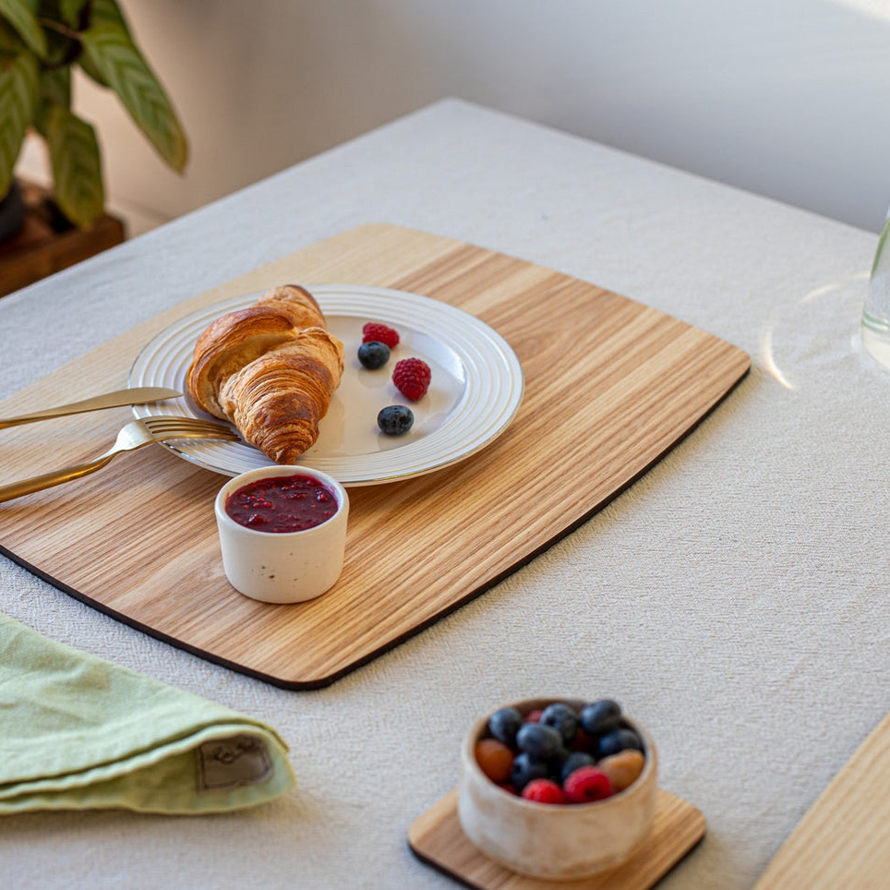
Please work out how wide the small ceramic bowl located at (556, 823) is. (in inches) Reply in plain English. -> Roughly 2.9 in.
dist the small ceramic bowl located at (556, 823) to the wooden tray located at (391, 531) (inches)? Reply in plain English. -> Roughly 8.8 in in a straight line.
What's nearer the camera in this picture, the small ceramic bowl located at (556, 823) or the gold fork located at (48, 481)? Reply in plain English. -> Going with the small ceramic bowl.
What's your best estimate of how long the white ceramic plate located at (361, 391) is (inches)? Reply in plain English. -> Around 8.2 in, longest side.
